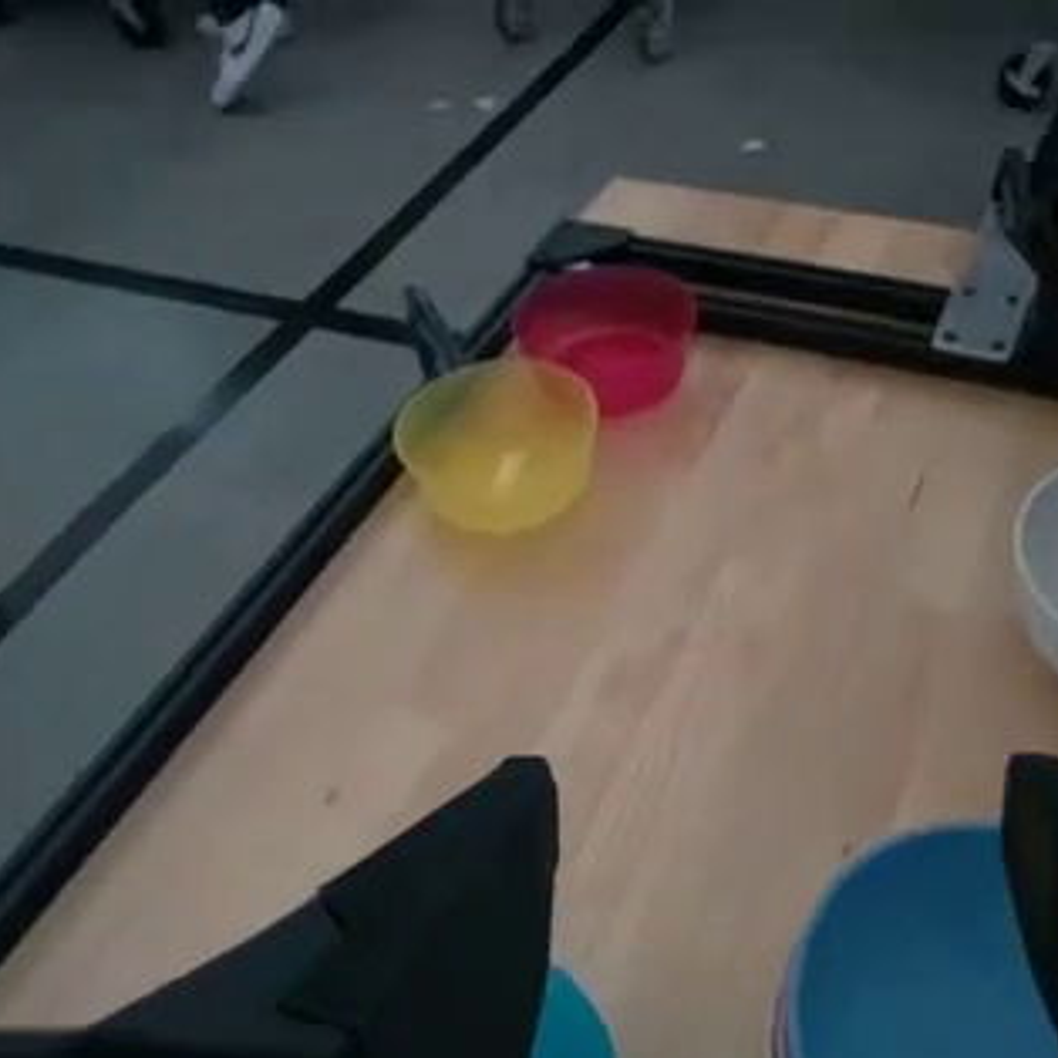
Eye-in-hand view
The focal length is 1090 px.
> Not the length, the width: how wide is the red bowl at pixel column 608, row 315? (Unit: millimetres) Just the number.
118
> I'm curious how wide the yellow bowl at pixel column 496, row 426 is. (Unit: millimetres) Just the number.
117
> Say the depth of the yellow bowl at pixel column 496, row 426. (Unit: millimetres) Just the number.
694
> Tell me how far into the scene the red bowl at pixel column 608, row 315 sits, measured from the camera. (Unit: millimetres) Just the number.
760
